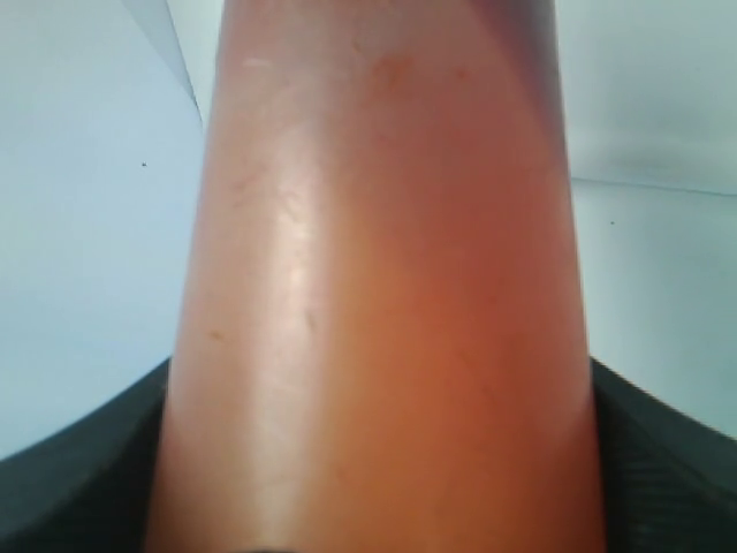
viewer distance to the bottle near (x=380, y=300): 76 mm
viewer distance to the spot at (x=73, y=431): 83 mm
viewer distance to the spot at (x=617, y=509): 88 mm
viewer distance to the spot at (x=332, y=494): 72 mm
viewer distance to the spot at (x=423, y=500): 72 mm
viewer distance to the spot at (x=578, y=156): 257 mm
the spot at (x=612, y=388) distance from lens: 95 mm
